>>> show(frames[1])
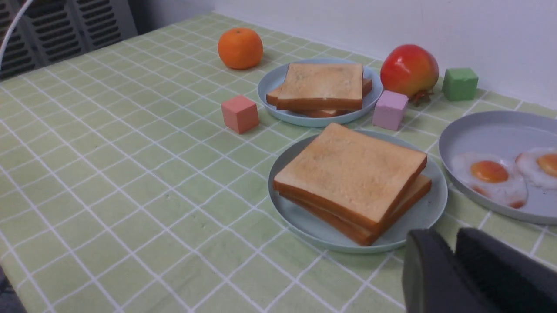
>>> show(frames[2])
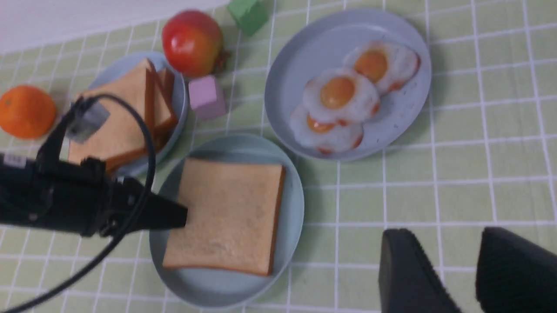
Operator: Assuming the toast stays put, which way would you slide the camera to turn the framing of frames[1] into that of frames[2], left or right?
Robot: right
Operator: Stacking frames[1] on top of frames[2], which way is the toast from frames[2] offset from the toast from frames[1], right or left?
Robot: left
